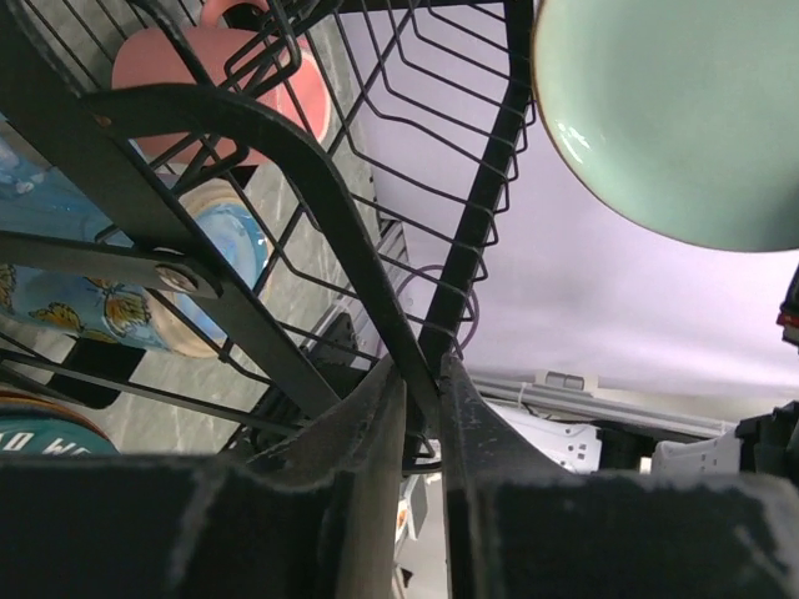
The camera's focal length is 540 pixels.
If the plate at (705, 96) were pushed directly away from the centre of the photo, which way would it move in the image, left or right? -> right
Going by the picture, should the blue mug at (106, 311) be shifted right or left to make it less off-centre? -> right
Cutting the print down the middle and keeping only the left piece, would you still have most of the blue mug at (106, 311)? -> yes
